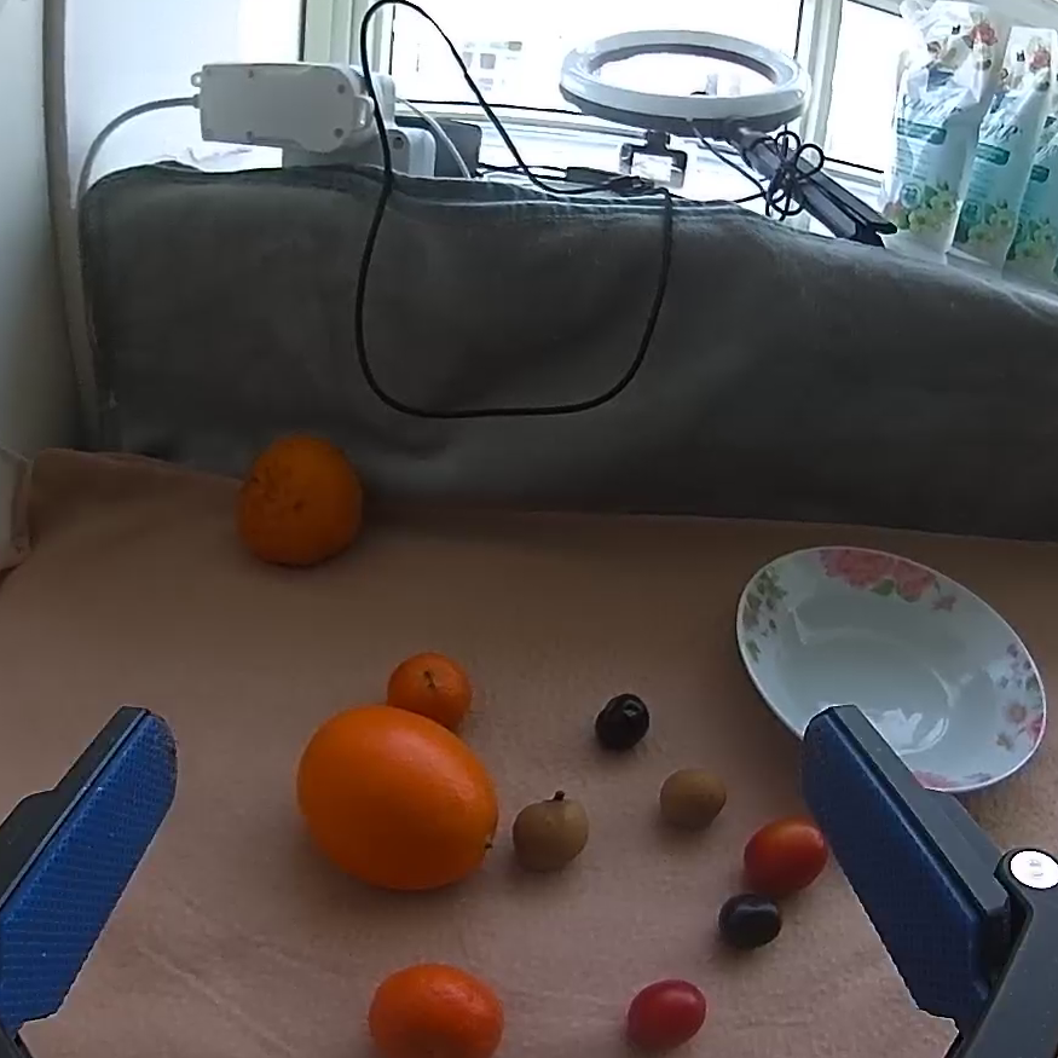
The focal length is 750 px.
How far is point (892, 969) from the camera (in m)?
0.211
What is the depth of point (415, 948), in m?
0.227
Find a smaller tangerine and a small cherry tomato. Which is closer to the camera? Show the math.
Smaller tangerine: pixel (433, 688), depth ≈ 30.5 cm
Small cherry tomato: pixel (669, 1011), depth ≈ 19.1 cm
Depths: 19.1 < 30.5
Answer: small cherry tomato
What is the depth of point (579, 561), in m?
0.424
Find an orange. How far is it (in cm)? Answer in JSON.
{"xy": [399, 803], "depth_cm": 23.2}
